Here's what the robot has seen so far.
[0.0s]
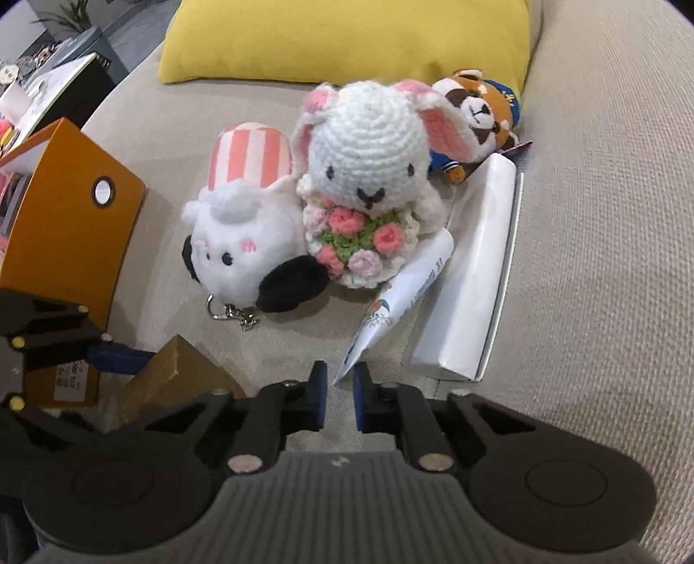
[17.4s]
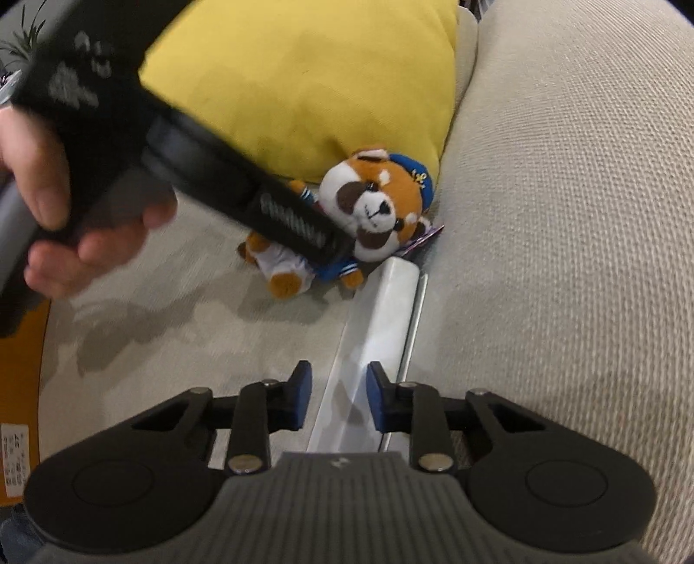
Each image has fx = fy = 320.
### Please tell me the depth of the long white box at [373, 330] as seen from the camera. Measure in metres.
0.176

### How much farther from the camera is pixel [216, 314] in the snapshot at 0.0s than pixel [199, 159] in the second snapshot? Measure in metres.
0.139

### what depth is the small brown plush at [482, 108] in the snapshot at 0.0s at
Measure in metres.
0.173

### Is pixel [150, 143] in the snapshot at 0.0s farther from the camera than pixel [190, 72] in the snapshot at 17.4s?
yes

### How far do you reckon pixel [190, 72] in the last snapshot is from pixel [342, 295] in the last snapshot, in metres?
0.218

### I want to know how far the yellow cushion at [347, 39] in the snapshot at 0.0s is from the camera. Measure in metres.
0.231

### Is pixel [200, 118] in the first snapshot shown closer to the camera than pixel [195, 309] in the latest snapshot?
no

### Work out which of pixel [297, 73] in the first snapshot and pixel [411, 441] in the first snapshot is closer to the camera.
pixel [411, 441] in the first snapshot

